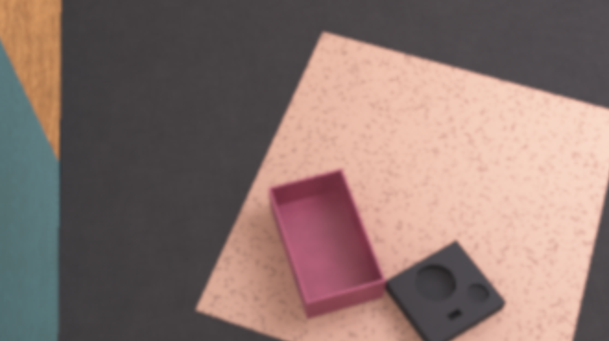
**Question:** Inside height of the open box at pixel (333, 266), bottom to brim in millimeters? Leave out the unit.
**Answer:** 36

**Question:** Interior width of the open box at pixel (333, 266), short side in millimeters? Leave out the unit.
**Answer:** 72

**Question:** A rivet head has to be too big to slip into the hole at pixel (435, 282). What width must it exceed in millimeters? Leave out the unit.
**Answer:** 39

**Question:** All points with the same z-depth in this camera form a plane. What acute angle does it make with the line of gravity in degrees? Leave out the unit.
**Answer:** 58

